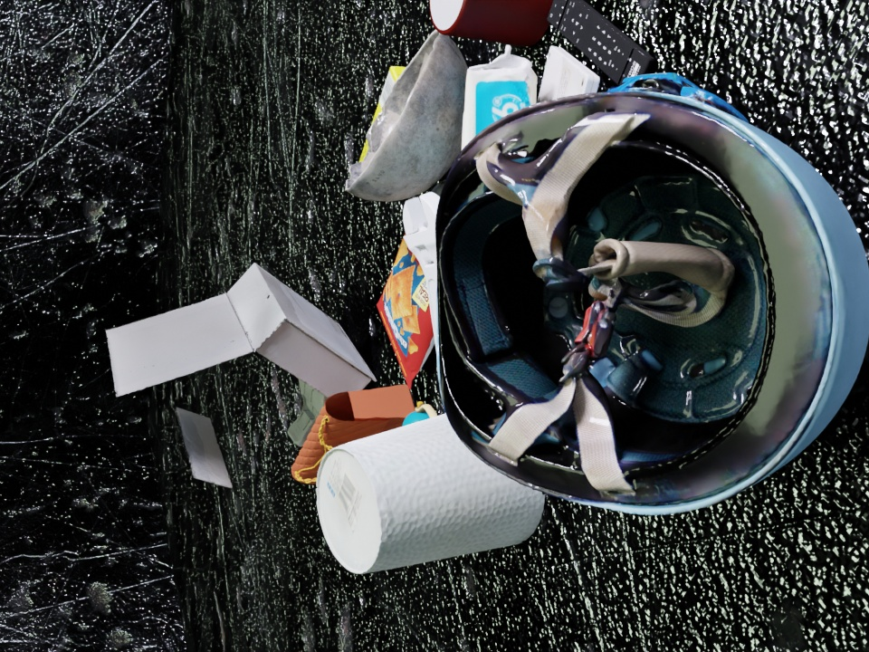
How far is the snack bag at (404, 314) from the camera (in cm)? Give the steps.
Opposite edges: (401, 241), (410, 387)
Real span ~ 16.0 cm
Span in pixels = sqrt((410 - 401)**2 + (387 - 241)**2) = 146 px
Focal length ~ 830 px
Distance = focal length * real span / span in pixels = 830 * 16.0 / 146 = 91.0 cm
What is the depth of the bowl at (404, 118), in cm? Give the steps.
Opposite edges: (447, 35), (372, 200)
Real span ~ 17.7 cm
Span in pixels = sqrt((447 - 372)**2 + (200 - 35)**2) = 181 px
Distance = focal length * real span / span in pixels = 830 * 17.7 / 181 = 81.2 cm
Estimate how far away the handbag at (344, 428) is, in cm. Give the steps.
Opposite edges: (291, 469), (409, 390)
Real span ~ 17.2 cm
Span in pixels = sqrt((409 - 291)**2 + (469 - 390)**2) = 142 px
Distance = focal length * real span / span in pixels = 830 * 17.2 / 142 = 100.5 cm
